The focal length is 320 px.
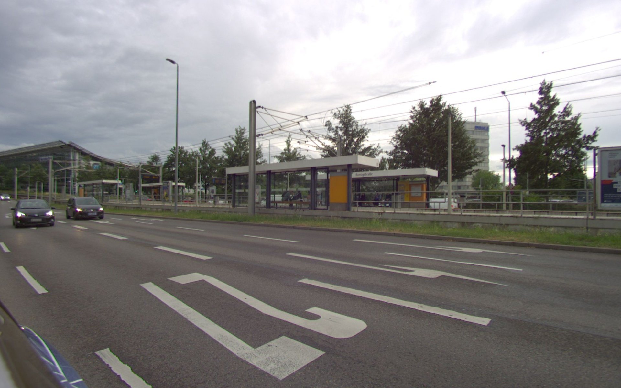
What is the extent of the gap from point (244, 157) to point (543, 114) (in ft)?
148

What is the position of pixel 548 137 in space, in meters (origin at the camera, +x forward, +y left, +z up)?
(30.36, -22.82, 5.07)

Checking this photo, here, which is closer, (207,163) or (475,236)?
(475,236)

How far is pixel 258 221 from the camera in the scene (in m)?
17.2

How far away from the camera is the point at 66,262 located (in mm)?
7623

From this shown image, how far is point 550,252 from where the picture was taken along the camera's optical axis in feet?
26.5

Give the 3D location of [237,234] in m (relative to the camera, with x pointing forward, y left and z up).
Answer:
(12.61, 2.66, -1.60)

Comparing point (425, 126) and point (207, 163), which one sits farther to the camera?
point (207, 163)

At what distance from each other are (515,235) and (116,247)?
1235 centimetres

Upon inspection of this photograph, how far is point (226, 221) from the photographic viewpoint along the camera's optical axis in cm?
1860

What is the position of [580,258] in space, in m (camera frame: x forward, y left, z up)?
(7.18, -6.10, -1.41)

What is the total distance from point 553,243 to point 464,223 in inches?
151

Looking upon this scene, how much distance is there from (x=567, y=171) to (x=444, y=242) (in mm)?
27787

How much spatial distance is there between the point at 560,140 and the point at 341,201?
24371 millimetres

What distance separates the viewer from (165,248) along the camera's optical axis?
31.3ft

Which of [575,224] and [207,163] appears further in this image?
[207,163]

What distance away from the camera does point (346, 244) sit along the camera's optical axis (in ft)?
32.3

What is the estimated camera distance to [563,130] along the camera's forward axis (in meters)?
29.2

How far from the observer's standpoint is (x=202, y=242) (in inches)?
415

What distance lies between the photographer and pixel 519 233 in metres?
10.4

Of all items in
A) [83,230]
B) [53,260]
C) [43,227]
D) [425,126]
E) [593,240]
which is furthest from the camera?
[425,126]

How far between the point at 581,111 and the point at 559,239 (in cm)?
2871

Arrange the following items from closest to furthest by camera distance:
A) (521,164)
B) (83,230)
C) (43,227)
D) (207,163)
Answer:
(83,230)
(43,227)
(521,164)
(207,163)
